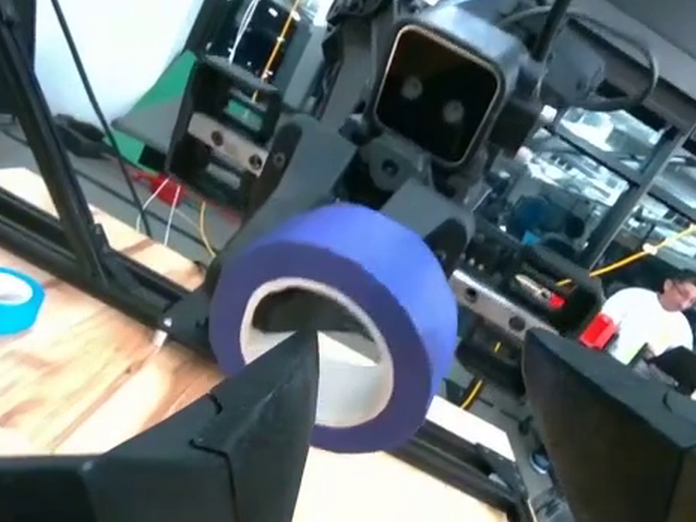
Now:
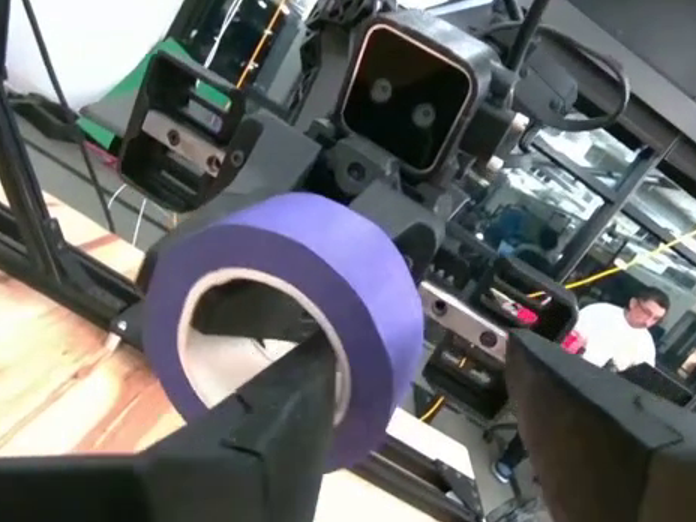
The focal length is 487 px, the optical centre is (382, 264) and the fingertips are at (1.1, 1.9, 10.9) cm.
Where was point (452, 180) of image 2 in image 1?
[482, 170]
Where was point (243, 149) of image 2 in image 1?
[285, 151]
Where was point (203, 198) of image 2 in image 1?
[246, 197]
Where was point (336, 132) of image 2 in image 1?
[370, 128]
